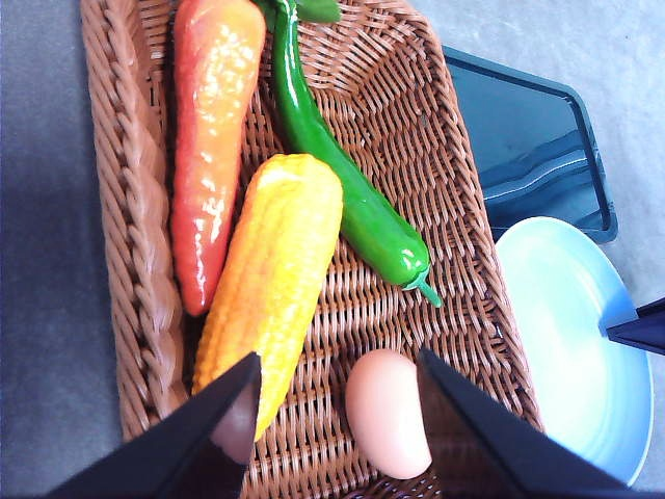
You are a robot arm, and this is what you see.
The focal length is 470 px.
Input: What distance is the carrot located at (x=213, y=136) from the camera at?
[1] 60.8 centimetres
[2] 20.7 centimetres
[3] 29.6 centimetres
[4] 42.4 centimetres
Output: 2
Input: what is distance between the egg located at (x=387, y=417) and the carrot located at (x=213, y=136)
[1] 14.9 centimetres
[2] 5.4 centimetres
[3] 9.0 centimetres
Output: 1
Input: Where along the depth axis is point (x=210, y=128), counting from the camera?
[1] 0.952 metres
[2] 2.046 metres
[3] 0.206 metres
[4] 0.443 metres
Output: 3
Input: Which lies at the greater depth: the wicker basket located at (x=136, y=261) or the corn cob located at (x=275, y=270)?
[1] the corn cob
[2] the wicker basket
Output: 1
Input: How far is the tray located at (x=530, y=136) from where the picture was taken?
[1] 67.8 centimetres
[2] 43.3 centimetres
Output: 2
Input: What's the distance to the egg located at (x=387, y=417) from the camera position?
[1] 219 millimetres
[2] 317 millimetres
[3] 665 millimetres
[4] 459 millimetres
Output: 1
